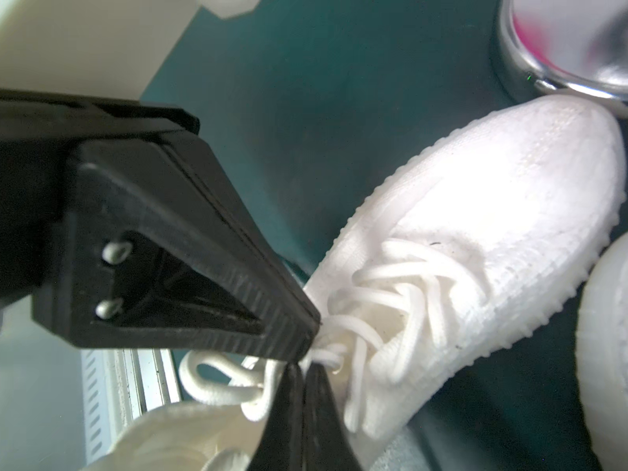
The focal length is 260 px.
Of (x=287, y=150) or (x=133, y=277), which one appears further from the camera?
(x=287, y=150)

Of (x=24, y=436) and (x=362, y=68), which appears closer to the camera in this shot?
(x=362, y=68)

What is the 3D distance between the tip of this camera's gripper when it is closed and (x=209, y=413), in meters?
0.036

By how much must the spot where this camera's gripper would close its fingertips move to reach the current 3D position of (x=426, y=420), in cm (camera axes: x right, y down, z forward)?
(6.3, 3.9, 4.5)

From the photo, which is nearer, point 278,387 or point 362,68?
point 278,387

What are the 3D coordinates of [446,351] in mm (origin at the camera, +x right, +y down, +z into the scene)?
(44, 36, 93)

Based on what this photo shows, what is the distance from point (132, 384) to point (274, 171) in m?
0.229

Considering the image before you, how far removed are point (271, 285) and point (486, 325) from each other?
0.244ft

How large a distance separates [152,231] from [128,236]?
1.0 cm

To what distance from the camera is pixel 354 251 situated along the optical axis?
0.412 feet

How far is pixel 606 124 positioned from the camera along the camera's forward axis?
0.368 ft

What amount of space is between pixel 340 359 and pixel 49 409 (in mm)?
402

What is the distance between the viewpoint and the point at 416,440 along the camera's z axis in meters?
0.140

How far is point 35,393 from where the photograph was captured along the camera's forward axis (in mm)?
312

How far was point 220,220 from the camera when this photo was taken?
80 mm

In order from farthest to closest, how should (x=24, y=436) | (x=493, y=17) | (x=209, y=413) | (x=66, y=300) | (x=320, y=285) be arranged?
(x=24, y=436), (x=493, y=17), (x=320, y=285), (x=209, y=413), (x=66, y=300)

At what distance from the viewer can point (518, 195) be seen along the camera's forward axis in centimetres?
10.9

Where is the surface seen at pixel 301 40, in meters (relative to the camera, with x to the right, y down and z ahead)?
(-0.013, -0.185, 0.265)

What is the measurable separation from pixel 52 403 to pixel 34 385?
6.1 cm

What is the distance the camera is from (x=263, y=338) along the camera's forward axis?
0.284ft

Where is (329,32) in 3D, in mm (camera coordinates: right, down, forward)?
(14, -181, 250)

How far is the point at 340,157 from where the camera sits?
20.6 centimetres

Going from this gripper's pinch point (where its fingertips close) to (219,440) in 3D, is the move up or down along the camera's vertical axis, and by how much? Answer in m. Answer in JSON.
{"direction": "down", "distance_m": 0.021}

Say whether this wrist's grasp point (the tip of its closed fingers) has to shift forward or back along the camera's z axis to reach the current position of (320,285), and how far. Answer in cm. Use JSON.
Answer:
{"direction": "forward", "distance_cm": 2.9}

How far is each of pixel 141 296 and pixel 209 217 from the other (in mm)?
38

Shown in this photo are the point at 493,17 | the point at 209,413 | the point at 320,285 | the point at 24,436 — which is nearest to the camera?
the point at 209,413

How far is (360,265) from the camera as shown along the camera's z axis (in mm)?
122
